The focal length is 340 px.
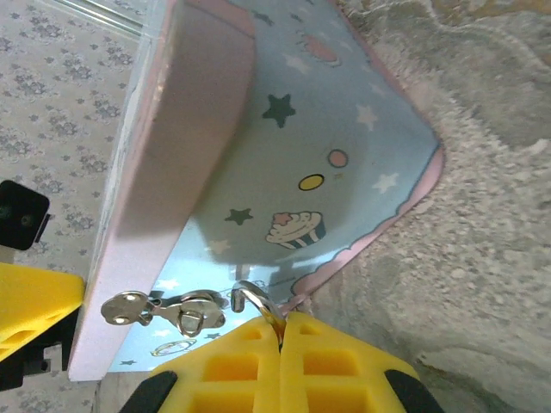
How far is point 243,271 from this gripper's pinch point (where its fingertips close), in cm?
2.2

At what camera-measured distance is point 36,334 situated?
16.2 cm

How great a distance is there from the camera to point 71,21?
0.628 meters

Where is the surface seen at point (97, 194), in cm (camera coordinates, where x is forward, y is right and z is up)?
(65.3, -35.1, 2.2)

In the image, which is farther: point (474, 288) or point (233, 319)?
point (233, 319)

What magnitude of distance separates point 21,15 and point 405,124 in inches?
30.32

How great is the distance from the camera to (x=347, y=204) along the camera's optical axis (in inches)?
3.52

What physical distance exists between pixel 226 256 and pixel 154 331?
53 millimetres

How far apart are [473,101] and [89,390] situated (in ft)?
2.559

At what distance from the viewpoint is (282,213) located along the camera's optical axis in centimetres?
8.6

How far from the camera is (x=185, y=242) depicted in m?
0.086

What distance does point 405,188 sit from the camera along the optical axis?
0.293ft

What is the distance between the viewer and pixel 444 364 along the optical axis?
7.9 centimetres

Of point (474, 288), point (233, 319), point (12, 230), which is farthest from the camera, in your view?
point (12, 230)

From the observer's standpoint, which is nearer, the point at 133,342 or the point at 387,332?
the point at 387,332

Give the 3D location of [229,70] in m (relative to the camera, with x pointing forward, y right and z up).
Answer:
(0.058, -0.008, 0.024)

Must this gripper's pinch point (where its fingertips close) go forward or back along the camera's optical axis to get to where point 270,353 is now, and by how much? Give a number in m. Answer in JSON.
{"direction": "back", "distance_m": 0.023}

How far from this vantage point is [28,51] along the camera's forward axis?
0.598 metres

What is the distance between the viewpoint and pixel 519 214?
0.233 ft

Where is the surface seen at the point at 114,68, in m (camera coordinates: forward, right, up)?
(0.668, -0.325, 0.276)

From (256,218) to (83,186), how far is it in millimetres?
668

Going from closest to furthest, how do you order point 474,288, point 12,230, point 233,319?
point 474,288 → point 233,319 → point 12,230

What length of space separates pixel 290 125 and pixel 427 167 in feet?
0.137

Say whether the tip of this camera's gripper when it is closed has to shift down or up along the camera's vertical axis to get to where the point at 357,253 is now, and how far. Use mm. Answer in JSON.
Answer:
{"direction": "up", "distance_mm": 20}

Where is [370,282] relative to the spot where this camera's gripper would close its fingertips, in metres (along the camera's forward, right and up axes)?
(0.010, 0.028, 0.012)

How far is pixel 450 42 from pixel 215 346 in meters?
0.102

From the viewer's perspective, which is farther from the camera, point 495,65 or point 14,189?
point 14,189
